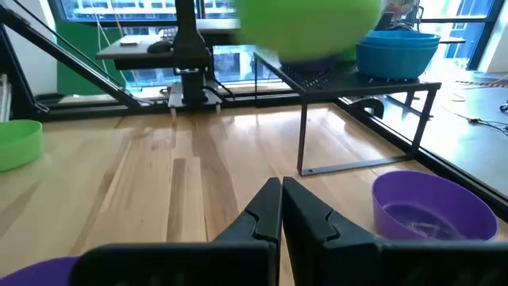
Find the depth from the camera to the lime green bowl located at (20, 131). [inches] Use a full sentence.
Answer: The distance between the lens and the lime green bowl located at (20, 131) is 18.3 inches.
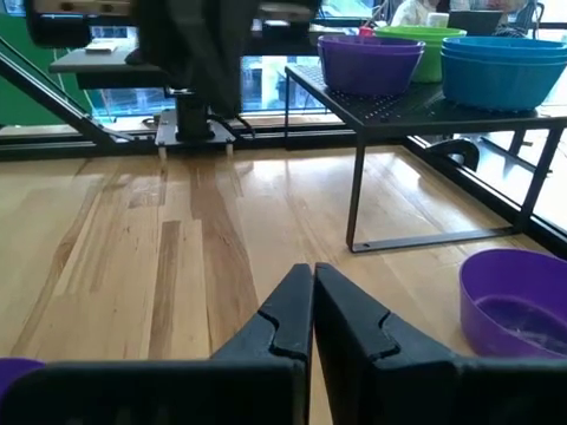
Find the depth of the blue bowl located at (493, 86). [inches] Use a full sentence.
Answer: The distance between the lens and the blue bowl located at (493, 86) is 14.3 inches.
